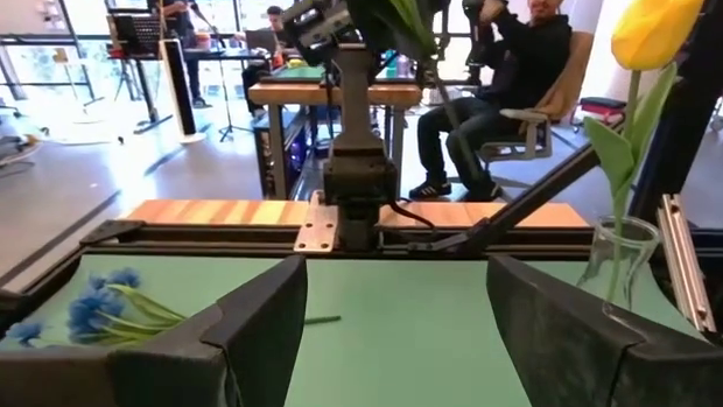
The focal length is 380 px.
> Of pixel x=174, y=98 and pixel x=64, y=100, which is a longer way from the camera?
Pixel x=64, y=100
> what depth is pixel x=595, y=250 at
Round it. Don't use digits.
Thirty-one centimetres
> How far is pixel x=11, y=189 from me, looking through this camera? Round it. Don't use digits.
Two hundred sixty centimetres
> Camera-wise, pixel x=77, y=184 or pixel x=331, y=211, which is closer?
Pixel x=331, y=211
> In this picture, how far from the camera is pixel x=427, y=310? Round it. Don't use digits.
Forty-one centimetres
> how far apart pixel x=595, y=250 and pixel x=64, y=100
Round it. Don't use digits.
Five hundred centimetres
